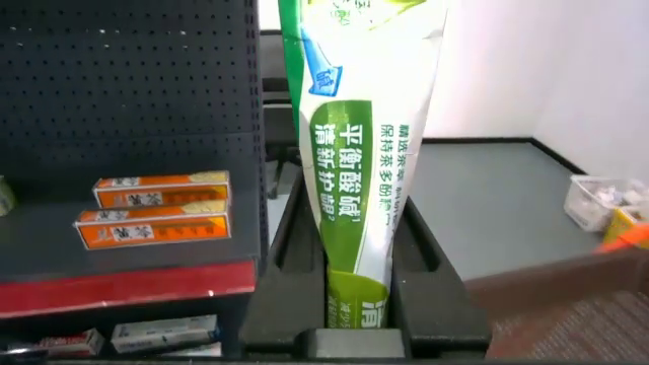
Using the box @ (112, 228) as the origin, is the red strip up or down along the image's vertical axis?
Down
At a 30 millimeters opening, is the box @ (112, 228) narrow enough for the gripper fingers?
No
Which side of the image should the box @ (112, 228) move toward to become horizontally centred?
Right
